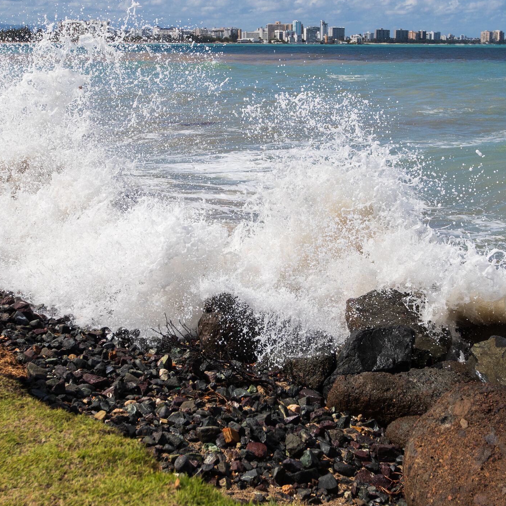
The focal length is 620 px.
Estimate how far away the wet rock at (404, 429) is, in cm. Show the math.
Edge pixels: (417, 415), (400, 447)
Physical span ≈ 25.1 cm
Span in the image = sqrt((417 - 400)^2 + (447 - 415)^2) = 36 px
Distance from the camera = focal length * physical span / span in the image = 620 * 25.1 / 36 = 432.3 cm
